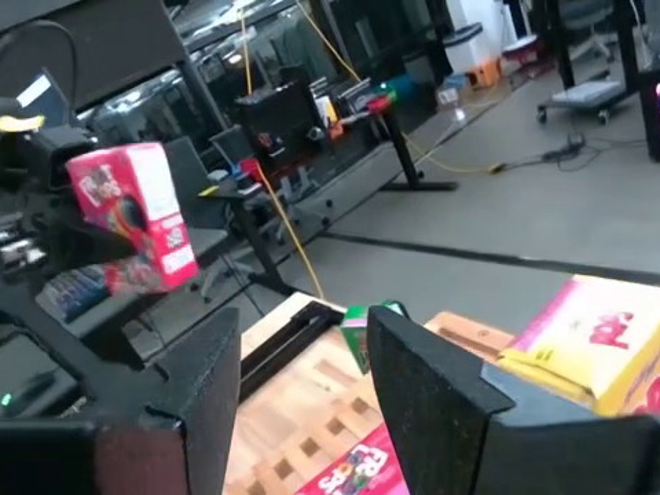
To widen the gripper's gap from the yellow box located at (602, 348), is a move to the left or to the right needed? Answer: left
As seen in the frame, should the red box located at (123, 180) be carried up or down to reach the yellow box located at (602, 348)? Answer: down
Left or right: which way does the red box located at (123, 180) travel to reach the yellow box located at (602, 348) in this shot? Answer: right
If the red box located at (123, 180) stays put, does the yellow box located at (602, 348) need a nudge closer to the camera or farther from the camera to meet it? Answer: farther
